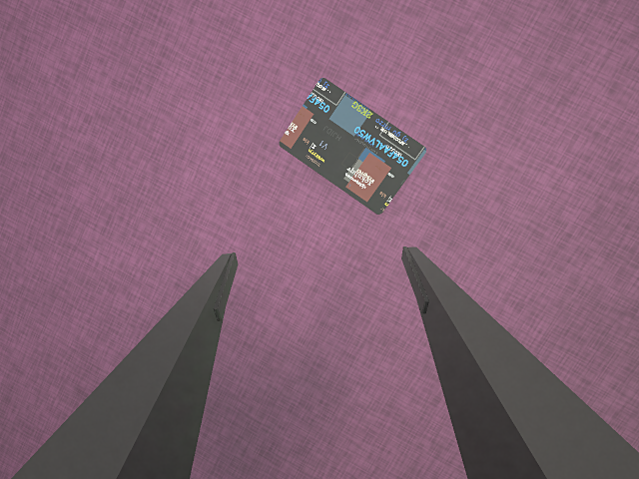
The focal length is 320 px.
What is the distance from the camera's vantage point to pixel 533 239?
20.9 cm

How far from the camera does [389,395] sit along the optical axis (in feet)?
0.747

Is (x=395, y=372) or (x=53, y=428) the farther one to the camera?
(x=53, y=428)

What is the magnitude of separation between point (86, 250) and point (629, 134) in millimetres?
379

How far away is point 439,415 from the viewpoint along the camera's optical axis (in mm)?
225

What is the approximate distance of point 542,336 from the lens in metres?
0.214

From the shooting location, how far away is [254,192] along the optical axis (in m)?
0.225

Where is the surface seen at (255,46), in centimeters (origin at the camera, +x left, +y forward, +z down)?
(4.4, 21.6, -13.1)

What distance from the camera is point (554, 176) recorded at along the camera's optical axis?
0.670 ft

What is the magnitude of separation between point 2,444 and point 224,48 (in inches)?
14.30

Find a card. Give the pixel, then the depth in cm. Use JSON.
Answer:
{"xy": [351, 146], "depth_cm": 21.4}

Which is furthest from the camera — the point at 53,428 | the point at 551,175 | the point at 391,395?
the point at 53,428

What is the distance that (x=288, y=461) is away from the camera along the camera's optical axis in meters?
0.240

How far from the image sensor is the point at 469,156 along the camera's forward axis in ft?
0.683

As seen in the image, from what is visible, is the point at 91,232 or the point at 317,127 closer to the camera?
the point at 317,127

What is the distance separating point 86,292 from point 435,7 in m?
0.318

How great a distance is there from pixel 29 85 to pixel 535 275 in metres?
0.383

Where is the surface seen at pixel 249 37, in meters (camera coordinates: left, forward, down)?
(0.048, 0.216, -0.137)
